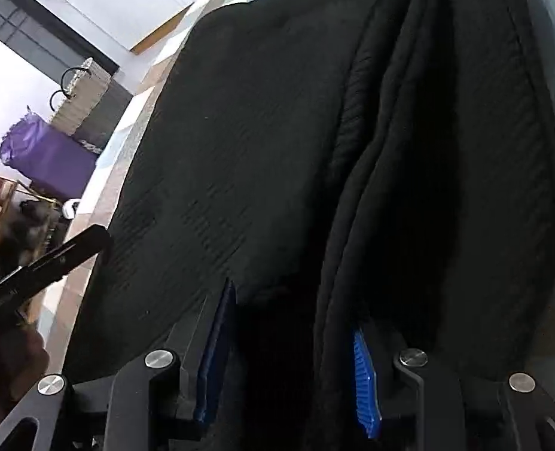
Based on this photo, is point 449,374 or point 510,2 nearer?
point 449,374

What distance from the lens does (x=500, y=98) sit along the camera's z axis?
0.122m

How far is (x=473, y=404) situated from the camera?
6.5cm

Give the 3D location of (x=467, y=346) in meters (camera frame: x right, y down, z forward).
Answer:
(0.061, 0.040, 0.103)

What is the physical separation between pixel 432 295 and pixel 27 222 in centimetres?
194.8

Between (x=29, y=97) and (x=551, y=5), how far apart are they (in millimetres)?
2309

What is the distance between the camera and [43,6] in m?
2.258

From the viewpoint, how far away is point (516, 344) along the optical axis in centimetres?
9.6

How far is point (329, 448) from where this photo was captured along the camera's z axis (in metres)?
0.092

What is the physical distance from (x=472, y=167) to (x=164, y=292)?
0.495 ft

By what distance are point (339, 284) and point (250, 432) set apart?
60 millimetres

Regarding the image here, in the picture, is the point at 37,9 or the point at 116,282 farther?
the point at 37,9

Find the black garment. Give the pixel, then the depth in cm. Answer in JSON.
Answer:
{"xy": [328, 122], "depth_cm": 14.0}

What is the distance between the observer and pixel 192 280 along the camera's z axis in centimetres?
16.7

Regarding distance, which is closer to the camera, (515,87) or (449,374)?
(449,374)

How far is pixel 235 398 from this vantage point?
0.375ft

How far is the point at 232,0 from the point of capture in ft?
1.387

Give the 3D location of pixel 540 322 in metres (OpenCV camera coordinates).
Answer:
(0.094, 0.036, 0.103)
